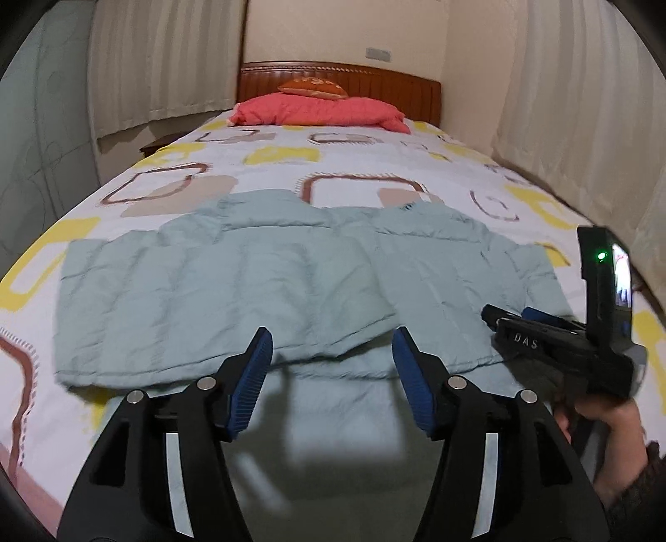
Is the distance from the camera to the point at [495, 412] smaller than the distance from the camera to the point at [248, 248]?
yes
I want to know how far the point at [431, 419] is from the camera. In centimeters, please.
6.5
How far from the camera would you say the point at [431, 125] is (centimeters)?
142.1
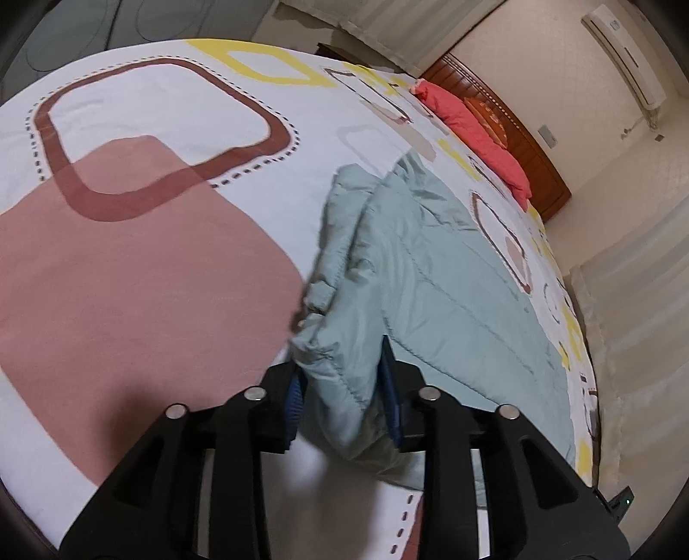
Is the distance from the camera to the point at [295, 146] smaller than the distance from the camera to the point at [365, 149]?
yes
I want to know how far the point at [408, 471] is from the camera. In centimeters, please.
11.2
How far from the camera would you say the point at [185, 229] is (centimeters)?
13.1
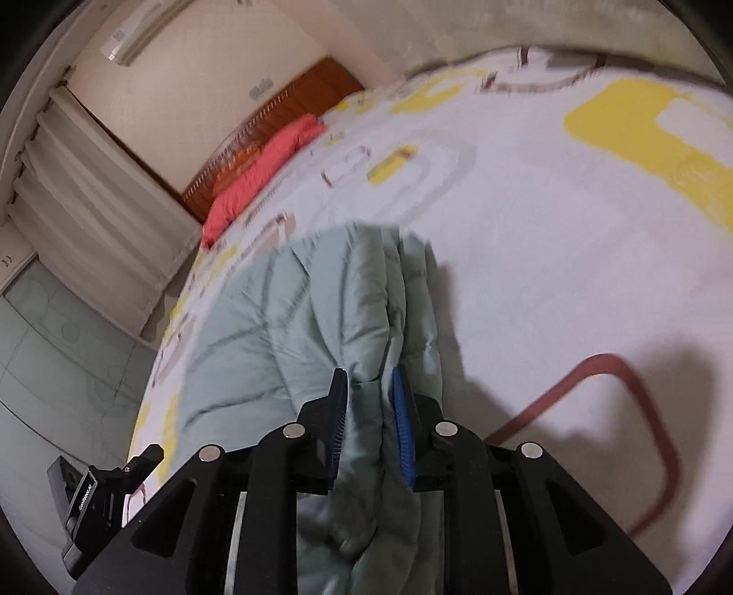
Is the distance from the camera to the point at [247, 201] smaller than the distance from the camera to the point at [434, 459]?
no
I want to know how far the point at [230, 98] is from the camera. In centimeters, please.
129.5
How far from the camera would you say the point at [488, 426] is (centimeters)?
12.5
